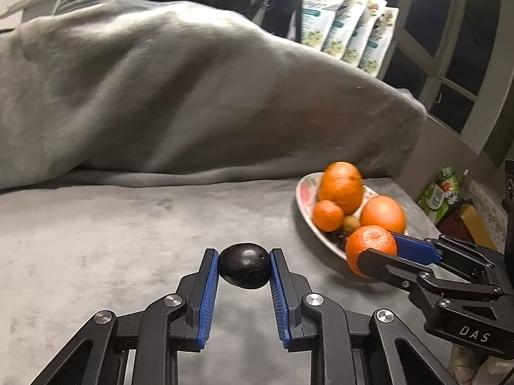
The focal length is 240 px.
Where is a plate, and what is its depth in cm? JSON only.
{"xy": [304, 194], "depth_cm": 29.2}
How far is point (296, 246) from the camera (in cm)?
25.5
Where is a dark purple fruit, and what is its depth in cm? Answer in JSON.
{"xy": [245, 265], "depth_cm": 10.6}
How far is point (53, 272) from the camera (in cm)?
15.0
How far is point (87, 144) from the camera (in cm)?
20.3
